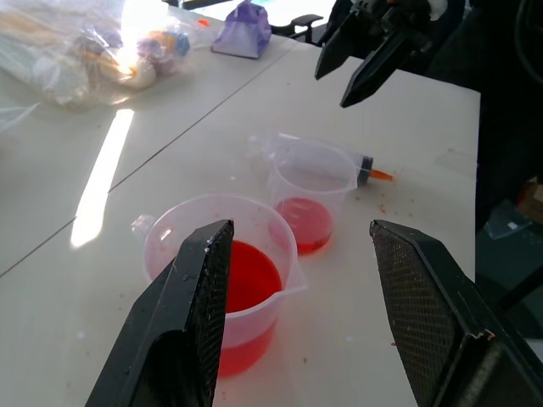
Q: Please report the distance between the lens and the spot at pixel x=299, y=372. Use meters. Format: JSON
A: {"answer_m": 0.259}
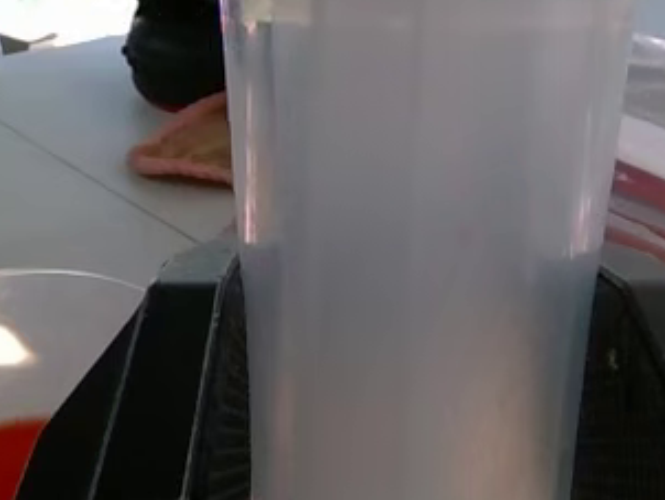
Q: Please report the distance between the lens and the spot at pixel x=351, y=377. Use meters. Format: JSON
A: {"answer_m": 0.081}
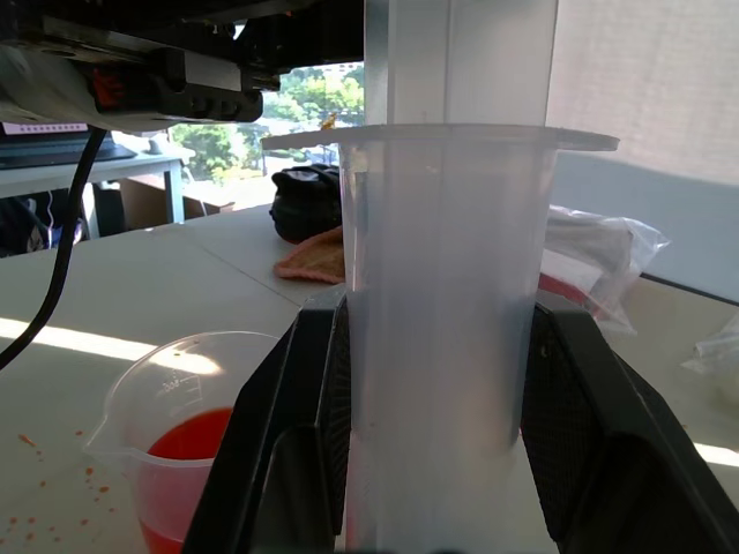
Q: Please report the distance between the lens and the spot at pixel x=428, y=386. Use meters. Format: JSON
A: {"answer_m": 0.080}
